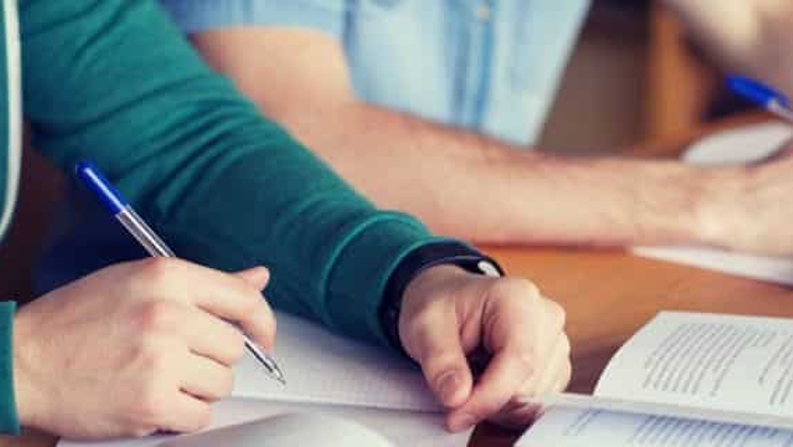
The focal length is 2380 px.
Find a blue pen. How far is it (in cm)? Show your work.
Position in the image: (152, 240)
Edges: (77, 165), (284, 383)
Span in the image = sqrt((284 - 77)^2 + (383 - 165)^2) = 301 px
Actual span ≈ 14.0 cm
Distance = focal length * actual span / span in the image = 2380 * 14.0 / 301 = 110.7 cm
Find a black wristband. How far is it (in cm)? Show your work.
Position in the image: (422, 266)
Edges: (379, 310), (471, 247)
Span in the image = sqrt((471 - 379)^2 + (310 - 247)^2) = 112 px
Actual span ≈ 5.3 cm
Distance = focal length * actual span / span in the image = 2380 * 5.3 / 112 = 112.6 cm
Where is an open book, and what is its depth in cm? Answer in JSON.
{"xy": [782, 439], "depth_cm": 98.4}
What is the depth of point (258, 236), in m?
1.207
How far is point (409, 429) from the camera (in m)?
1.072
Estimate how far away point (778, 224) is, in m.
1.299
